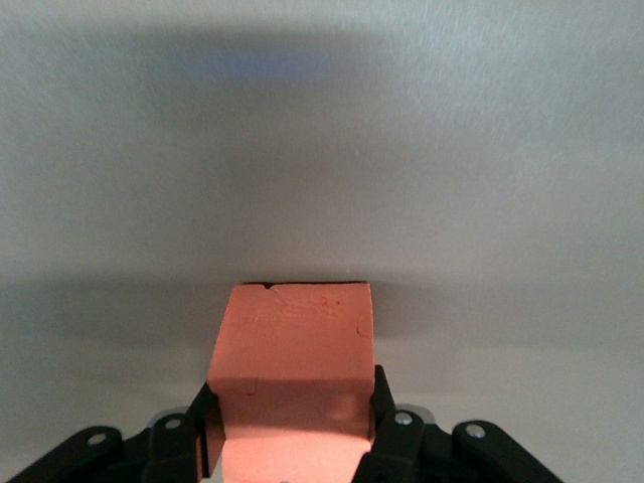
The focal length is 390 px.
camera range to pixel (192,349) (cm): 19.4
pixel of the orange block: (294,371)
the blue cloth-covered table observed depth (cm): Not in the image.
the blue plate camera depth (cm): Blue plate not visible.
